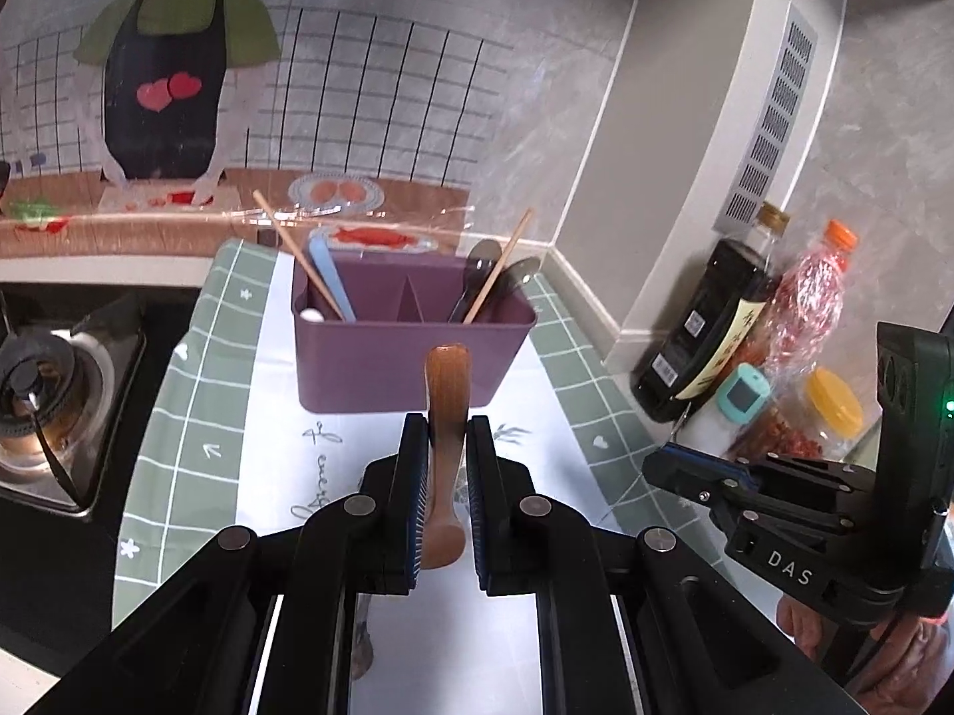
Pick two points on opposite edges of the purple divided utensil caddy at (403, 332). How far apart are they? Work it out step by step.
True size ≈ 17.9 cm
Edge pixels: (295, 332), (527, 332)
Apparent size = 527 - 295 = 232 px
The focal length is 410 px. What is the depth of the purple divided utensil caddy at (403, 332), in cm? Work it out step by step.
Distance = focal length * true size / apparent size = 410 * 17.9 / 232 = 31.6 cm
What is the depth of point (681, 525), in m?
0.286
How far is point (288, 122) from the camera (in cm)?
40.1
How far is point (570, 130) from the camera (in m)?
0.482
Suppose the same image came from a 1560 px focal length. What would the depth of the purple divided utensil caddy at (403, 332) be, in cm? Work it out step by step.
Distance = focal length * true size / apparent size = 1560 * 17.9 / 232 = 120.4 cm
